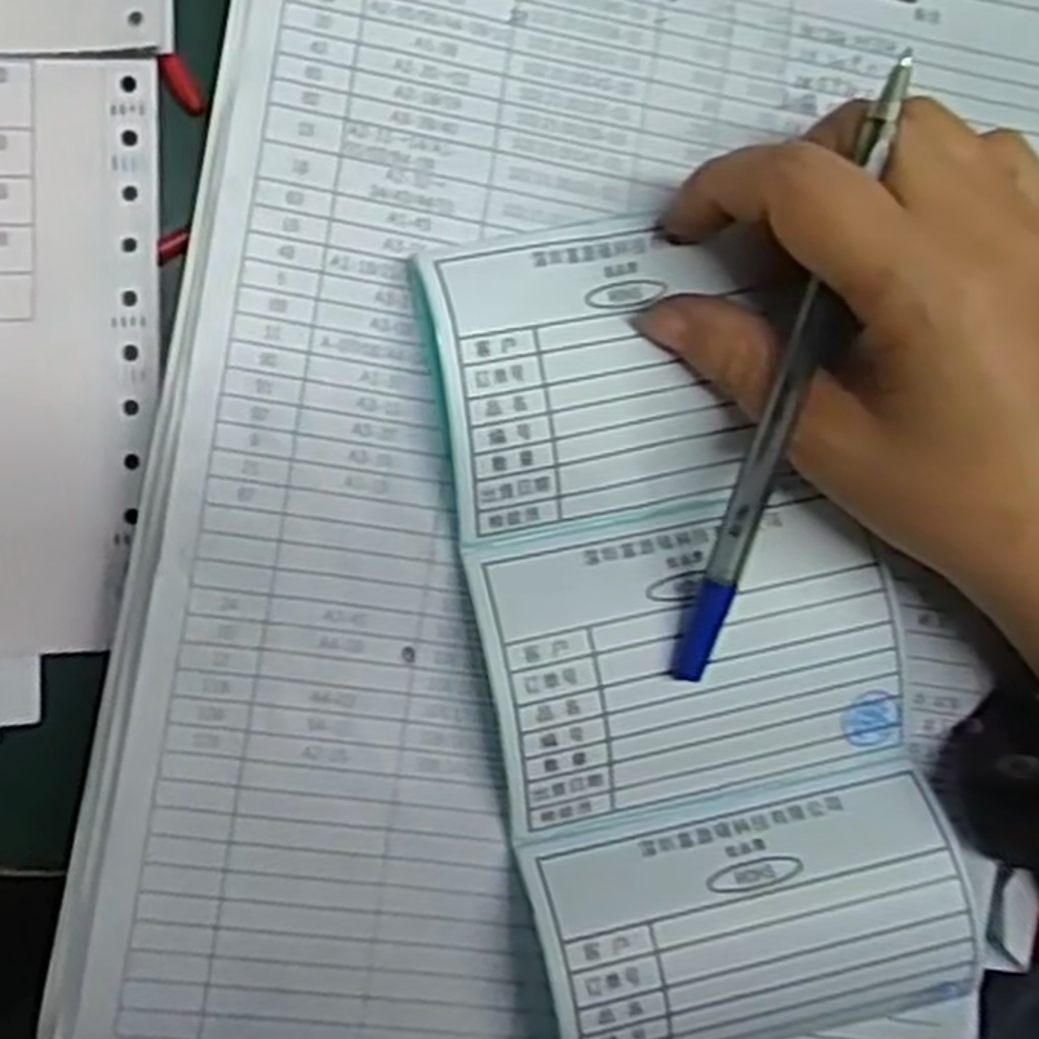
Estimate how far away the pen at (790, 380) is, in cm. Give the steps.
Edges: (911, 68), (688, 684)
True size across the view ≈ 14.2 cm
Apparent size = √((911 − 688)² + (684 − 68)²) = 655 px
Focal length ≈ 1170 px
Distance from the camera = focal length × true size ÷ apparent size = 1170 × 14.2 ÷ 655 = 25.4 cm
